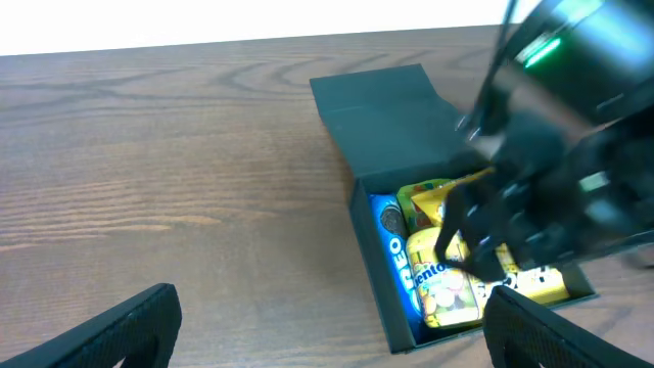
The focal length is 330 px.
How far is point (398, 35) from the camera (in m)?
0.621
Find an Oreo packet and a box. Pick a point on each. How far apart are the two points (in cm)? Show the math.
Oreo packet: pixel (386, 213), depth ≈ 39.0 cm
Box: pixel (389, 121), depth ≈ 48.8 cm
Gap across the image ≈ 12.8 cm
Depth gap = 48.8 − 39.0 = 9.8 cm
Distance = √(gap across the image² + depth gap²) = √(12.8² + 9.8²) = 16.1 cm
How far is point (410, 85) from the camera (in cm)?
55.6
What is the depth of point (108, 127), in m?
0.483
